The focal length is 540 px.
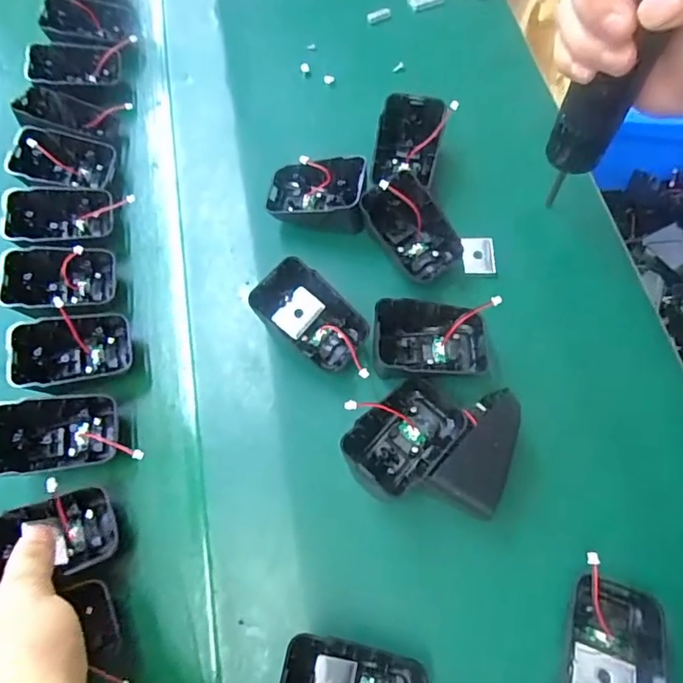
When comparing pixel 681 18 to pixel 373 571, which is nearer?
pixel 681 18

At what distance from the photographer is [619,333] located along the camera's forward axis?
0.341 m

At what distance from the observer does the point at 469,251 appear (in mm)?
363

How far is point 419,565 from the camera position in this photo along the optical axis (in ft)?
0.997

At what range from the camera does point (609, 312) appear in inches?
13.57

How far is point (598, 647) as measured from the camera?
0.262 meters

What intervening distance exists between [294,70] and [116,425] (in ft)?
1.015

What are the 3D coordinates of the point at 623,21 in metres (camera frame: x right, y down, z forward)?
(0.124, -0.140, 0.236)

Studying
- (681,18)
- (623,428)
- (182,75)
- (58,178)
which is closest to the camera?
(681,18)

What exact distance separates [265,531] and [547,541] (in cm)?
16.1

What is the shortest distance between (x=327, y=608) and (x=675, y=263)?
0.536m

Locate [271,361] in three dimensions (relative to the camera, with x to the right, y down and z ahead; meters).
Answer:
(-0.045, 0.013, 0.346)

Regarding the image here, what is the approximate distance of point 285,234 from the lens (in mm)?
381

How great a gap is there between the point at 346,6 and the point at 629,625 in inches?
19.67

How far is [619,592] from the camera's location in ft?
0.882

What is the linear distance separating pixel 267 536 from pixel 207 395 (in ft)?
0.309

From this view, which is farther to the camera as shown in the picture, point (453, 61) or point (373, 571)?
point (453, 61)

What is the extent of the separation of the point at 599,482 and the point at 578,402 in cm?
5.0

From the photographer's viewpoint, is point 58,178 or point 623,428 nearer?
point 623,428

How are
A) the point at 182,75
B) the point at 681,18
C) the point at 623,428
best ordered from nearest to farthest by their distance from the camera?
the point at 681,18
the point at 623,428
the point at 182,75

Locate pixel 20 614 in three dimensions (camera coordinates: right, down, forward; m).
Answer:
(-0.140, 0.119, 0.235)

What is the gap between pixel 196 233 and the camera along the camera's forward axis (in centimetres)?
38.0

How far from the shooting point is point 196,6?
47.8 centimetres
